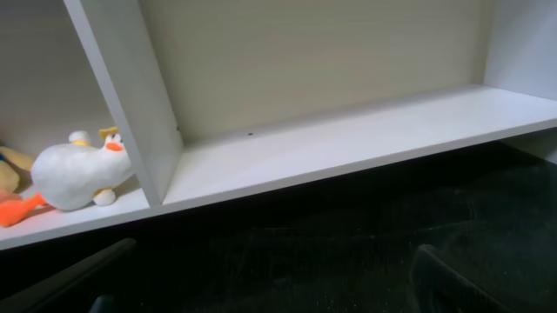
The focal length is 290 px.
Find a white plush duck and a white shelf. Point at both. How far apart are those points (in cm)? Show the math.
White plush duck: at (79, 175), depth ≈ 30.9 cm
White shelf: at (348, 148), depth ≈ 35.2 cm
Gap in the image plane ≈ 30.5 cm
Depth gap = 35.2 − 30.9 = 4.3 cm
Straight-line distance = √(gap in the image plane² + depth gap²) = √(30.5² + 4.3²) = 30.8 cm
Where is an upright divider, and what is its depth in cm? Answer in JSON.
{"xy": [131, 96], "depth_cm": 29.0}
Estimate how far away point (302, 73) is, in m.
0.46
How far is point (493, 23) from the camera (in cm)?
45.9
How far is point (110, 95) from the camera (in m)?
0.26
